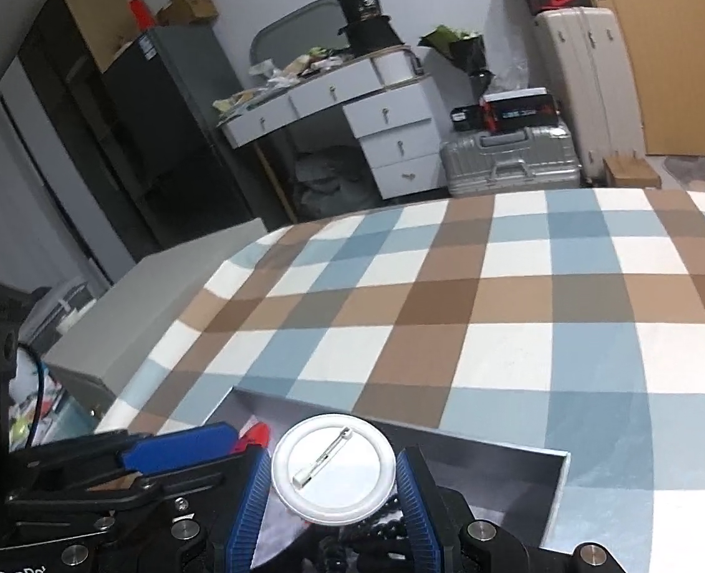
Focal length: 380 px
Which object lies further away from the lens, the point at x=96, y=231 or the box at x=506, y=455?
The point at x=96, y=231 lies farther out.
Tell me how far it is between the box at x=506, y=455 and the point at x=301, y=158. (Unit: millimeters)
2033 millimetres or so.
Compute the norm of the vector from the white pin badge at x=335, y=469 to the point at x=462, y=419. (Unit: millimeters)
Somewhere around 122 millimetres.
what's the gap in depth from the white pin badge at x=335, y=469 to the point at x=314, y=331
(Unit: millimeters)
238 millimetres more distance.
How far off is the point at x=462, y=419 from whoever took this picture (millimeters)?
Close to 211 millimetres.
